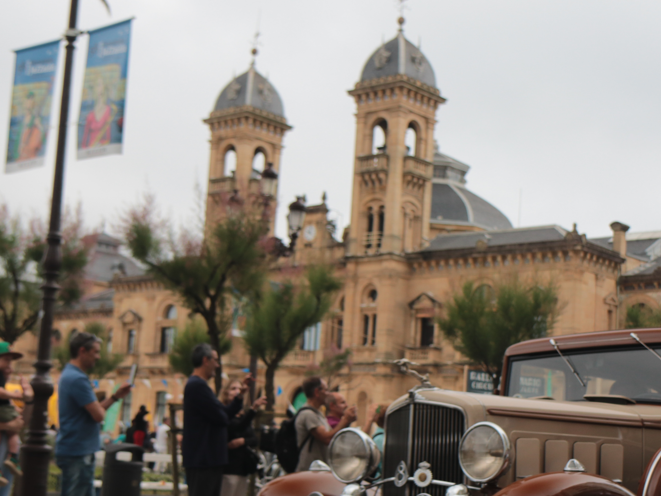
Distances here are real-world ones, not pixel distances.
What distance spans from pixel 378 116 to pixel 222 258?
42.8m

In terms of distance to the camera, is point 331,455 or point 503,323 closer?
point 331,455

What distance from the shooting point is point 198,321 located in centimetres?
3340

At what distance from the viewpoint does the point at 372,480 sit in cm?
596

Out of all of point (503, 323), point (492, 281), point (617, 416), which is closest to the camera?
point (617, 416)

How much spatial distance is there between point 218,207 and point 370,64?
41618 mm

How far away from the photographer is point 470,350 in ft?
122

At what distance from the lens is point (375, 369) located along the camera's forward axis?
5629cm

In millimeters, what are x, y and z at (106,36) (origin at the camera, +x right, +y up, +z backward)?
(-2909, 2753, -14097)

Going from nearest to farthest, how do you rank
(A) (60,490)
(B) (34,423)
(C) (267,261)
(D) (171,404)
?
(A) (60,490) → (B) (34,423) → (D) (171,404) → (C) (267,261)

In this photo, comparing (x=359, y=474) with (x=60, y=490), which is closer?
(x=359, y=474)

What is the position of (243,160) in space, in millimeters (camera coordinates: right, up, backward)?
(-5420, 5480, -66922)

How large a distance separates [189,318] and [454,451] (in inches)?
989

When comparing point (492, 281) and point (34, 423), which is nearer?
point (34, 423)

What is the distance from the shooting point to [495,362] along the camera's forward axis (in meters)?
36.1

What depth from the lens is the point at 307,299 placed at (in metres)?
22.4

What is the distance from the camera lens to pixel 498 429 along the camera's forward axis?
516 cm

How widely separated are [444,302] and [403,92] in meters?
12.9

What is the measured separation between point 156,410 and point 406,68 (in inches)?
1069

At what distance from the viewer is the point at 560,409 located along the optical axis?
5.61m

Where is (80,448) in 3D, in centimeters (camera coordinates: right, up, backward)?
(-204, -165, -866)

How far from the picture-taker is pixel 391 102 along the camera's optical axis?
5909 centimetres

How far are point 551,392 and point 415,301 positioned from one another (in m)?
50.7
